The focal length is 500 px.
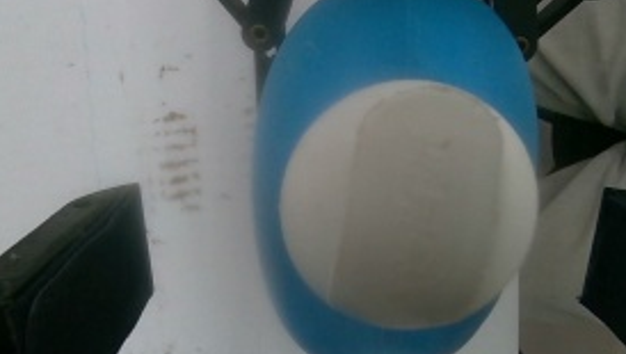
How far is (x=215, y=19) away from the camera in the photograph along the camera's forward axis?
0.348 metres

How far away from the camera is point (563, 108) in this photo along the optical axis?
51.0cm

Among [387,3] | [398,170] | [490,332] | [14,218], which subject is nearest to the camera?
[398,170]

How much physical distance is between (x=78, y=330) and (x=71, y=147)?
32.9 centimetres

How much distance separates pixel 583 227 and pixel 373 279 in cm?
46.5

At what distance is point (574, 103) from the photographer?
49.5cm

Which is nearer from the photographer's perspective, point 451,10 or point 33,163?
point 451,10

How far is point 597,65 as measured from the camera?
1.469 feet

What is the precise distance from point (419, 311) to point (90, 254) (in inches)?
1.96

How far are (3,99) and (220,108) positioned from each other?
16.3cm

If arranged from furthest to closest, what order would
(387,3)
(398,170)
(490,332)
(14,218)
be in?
(14,218) → (490,332) → (387,3) → (398,170)

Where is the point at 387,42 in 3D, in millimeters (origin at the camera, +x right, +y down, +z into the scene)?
(12, -22, 81)

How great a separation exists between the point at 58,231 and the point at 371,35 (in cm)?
5.9

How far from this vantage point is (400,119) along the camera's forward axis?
0.062m

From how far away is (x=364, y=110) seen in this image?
2.49 inches

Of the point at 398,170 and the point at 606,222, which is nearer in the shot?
the point at 398,170

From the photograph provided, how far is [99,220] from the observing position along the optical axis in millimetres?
80

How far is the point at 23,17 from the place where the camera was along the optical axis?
1.181 ft

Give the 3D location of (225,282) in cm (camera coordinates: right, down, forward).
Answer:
(-6.4, 7.7, 36.2)

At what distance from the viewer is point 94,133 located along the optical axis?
0.363m

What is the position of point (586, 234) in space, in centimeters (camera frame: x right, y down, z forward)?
(25.5, 5.3, 45.8)

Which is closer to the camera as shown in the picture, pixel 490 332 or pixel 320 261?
pixel 320 261

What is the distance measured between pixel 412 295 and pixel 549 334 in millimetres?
1112
